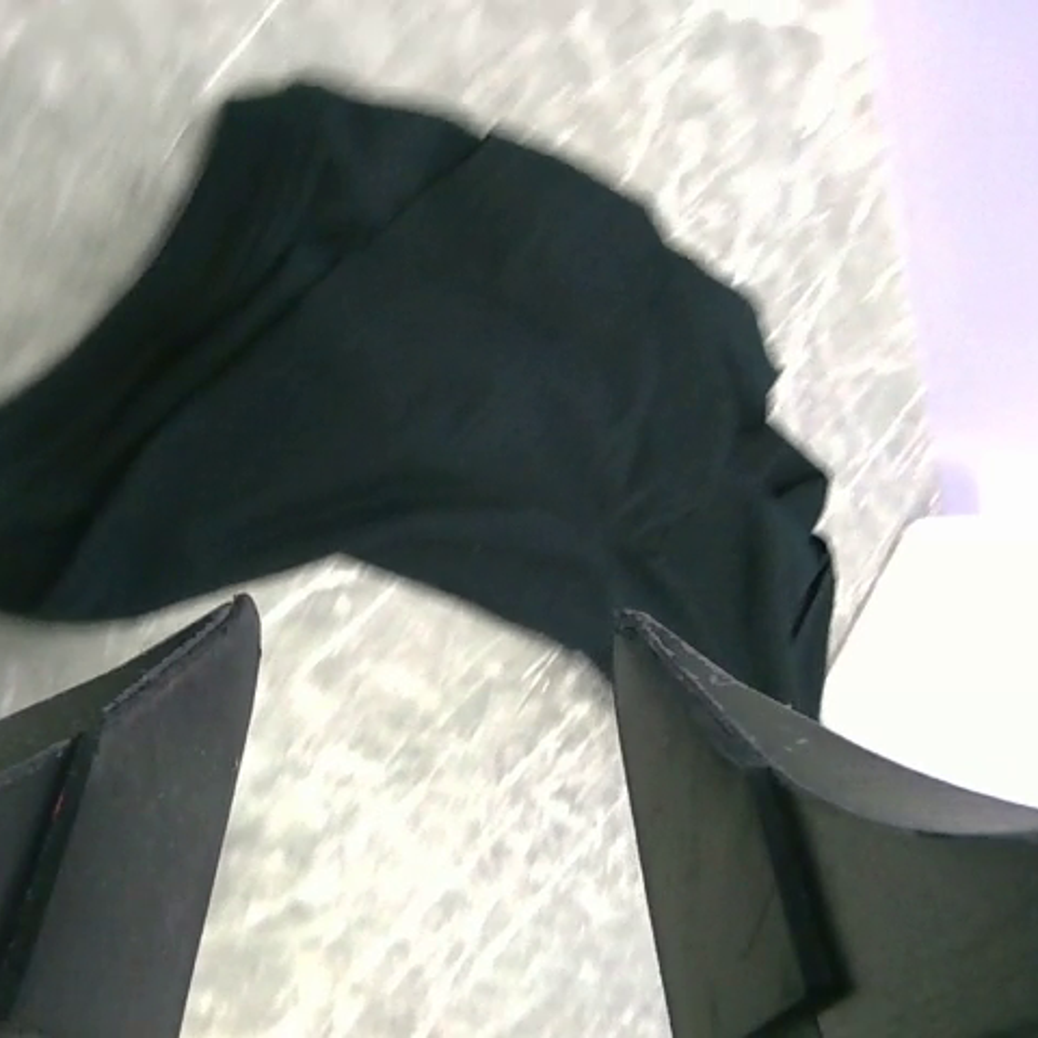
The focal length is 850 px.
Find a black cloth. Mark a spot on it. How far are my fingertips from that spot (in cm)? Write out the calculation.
Where the fingertips would meet: at (434, 625), depth ~ 14.9 cm
Black cloth: at (407, 347), depth ~ 30.6 cm
Ahead = object depth - fingertip depth = 30.6 - 14.9 = 15.7 cm
Right of the fingertips ~ -1.6 cm
Down from the fingertips ~ -8.2 cm
Distance = sqrt(ahead**2 + right**2 + down**2) = sqrt(15.7**2 + (-1.6)**2 + (-8.2)**2) = 17.8 cm
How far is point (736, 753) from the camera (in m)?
0.09
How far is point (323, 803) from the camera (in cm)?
36.8
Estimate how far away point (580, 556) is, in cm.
37.3
